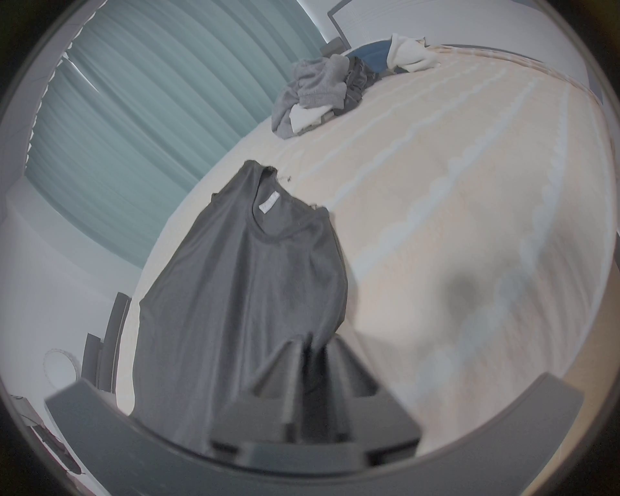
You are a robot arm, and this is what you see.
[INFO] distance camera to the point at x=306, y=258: 5.3 inches
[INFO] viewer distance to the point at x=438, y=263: 3.3 inches
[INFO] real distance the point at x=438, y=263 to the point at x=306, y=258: 3.7 inches
